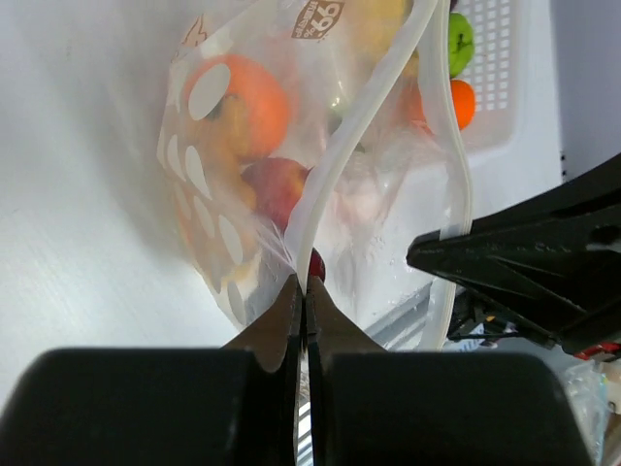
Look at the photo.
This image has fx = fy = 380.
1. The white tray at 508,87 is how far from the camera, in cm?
~40.2 centimeters
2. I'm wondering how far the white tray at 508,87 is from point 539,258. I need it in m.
~0.310 meters
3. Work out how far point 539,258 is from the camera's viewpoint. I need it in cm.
~16.6 centimeters
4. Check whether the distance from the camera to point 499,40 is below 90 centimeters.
Yes
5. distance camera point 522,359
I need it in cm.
~3.3 centimeters
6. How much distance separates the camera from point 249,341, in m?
~0.082 meters
